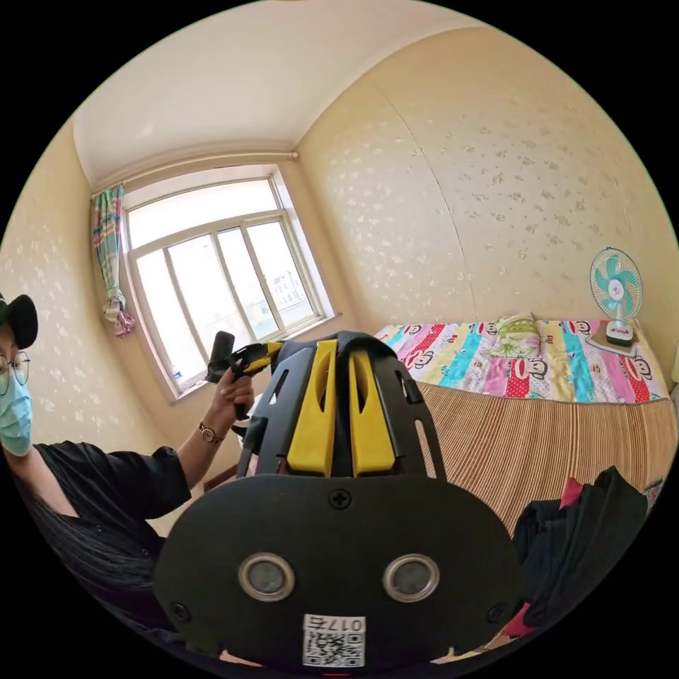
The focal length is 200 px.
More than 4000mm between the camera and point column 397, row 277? No.
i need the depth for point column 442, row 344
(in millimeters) Around 1274mm.
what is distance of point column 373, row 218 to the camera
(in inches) Around 62.8in.
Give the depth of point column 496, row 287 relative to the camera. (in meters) Around 1.118m.
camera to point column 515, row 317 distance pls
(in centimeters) Around 99.4cm.
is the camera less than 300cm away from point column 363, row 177 Yes.
